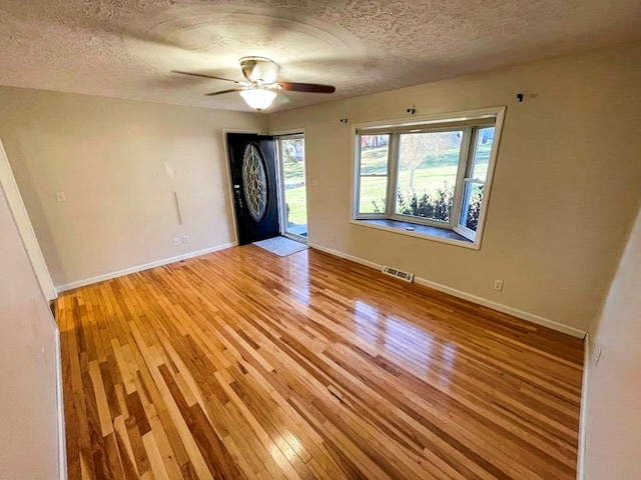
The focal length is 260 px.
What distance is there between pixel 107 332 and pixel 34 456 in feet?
5.31

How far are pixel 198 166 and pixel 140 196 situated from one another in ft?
3.04

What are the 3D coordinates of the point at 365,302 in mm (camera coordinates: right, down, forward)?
(500, 702, 2867)

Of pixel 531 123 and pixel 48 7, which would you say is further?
pixel 531 123

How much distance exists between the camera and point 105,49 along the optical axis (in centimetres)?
174

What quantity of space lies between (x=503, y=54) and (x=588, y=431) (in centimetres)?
248

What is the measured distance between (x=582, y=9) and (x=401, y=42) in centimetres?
90

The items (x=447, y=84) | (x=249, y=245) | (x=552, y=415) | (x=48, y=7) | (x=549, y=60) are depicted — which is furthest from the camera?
(x=249, y=245)

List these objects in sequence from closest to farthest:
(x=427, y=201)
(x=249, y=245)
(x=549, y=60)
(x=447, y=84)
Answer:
1. (x=549, y=60)
2. (x=447, y=84)
3. (x=427, y=201)
4. (x=249, y=245)

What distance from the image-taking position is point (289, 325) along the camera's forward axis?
2.50m

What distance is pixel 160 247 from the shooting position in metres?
3.91

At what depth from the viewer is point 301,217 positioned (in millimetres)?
5637

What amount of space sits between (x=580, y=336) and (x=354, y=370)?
6.83ft

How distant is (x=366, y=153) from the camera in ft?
12.1

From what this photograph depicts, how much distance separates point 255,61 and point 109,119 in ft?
8.10

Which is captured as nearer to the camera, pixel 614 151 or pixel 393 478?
pixel 393 478

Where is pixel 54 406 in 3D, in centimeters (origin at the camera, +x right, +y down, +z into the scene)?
(-162, 102, 156)

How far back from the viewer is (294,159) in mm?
5039

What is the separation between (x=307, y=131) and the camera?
4.02 m

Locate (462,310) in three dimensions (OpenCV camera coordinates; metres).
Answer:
(1.50, 0.75, 2.70)

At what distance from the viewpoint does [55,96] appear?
9.22 ft

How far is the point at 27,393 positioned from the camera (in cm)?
118

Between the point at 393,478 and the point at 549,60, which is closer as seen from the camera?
the point at 393,478
